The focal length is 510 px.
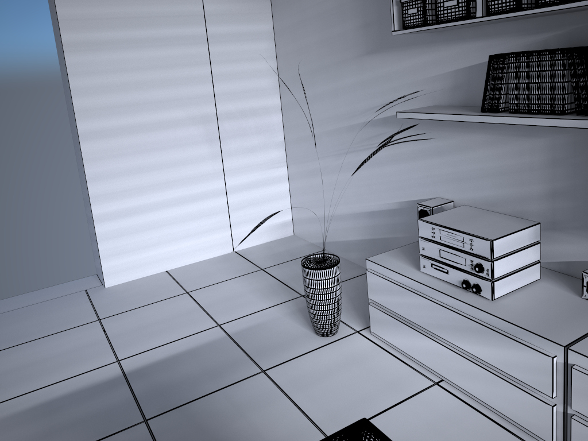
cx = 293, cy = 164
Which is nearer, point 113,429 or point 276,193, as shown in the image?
point 113,429

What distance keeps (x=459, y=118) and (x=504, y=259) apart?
67cm

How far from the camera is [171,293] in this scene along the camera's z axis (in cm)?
364

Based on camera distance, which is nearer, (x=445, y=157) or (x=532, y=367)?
(x=532, y=367)

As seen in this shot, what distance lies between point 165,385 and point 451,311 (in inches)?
57.4

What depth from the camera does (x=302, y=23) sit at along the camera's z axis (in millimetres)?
3902

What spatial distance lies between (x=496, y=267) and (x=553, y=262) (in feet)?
1.50

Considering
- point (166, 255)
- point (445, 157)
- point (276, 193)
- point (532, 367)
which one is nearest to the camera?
point (532, 367)

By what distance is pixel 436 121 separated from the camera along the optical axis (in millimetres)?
2883

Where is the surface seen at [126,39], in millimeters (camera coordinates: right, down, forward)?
(-1232, -912, 3712)

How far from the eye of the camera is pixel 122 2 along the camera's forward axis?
3.67 meters

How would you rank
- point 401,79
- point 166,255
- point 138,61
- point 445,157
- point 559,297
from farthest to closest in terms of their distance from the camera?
point 166,255, point 138,61, point 401,79, point 445,157, point 559,297

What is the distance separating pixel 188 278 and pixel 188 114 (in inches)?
50.2

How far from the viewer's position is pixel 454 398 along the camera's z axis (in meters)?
2.25

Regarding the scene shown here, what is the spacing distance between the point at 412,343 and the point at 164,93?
2.55 metres

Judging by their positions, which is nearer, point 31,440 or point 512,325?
point 512,325

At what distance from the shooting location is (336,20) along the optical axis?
139 inches

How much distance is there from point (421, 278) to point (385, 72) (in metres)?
1.35

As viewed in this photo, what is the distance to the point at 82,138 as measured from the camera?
11.9ft

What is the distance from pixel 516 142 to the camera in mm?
2453

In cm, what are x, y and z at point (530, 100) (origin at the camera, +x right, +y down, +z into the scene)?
(98, -26, 210)

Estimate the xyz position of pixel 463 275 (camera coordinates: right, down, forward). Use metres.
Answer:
(0.76, 0.50, 2.26)

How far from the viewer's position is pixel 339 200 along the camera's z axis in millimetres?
3897
